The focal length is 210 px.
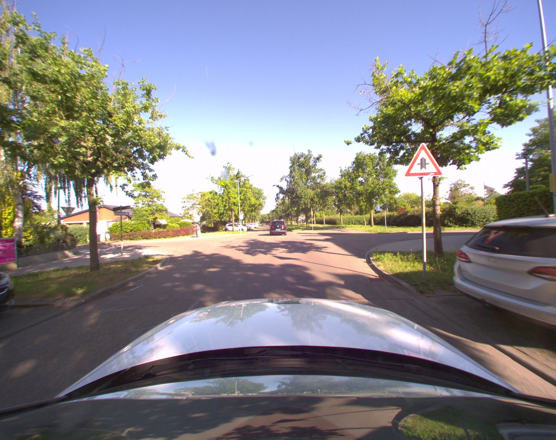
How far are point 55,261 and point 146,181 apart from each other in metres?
6.51

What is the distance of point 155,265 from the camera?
8.39 m

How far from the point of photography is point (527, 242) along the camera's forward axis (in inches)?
97.2

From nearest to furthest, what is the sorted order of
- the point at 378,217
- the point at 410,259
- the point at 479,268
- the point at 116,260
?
the point at 479,268 → the point at 410,259 → the point at 116,260 → the point at 378,217

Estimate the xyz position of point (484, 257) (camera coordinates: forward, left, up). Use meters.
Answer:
(2.82, -2.74, -0.51)

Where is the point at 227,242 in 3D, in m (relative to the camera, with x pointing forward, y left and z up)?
(16.20, 4.25, -1.81)

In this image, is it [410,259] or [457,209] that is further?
[457,209]

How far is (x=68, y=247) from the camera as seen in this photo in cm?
1178

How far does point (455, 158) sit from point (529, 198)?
4.25m

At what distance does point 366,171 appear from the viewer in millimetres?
26858

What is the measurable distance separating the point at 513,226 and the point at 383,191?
22.2 metres

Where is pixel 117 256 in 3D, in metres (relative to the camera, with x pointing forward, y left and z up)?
(11.23, 8.86, -2.02)

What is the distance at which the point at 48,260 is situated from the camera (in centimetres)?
991

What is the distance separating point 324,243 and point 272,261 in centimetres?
551

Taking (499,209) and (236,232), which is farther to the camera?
(236,232)

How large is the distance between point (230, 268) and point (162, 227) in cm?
2842

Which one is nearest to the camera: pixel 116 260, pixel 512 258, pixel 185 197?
pixel 512 258

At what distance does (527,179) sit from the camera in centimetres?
2137

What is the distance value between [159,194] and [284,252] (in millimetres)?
29066

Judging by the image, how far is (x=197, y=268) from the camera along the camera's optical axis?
7.38 meters

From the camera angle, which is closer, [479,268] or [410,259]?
[479,268]

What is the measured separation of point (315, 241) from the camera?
13757 millimetres

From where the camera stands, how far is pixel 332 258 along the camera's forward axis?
25.8 ft
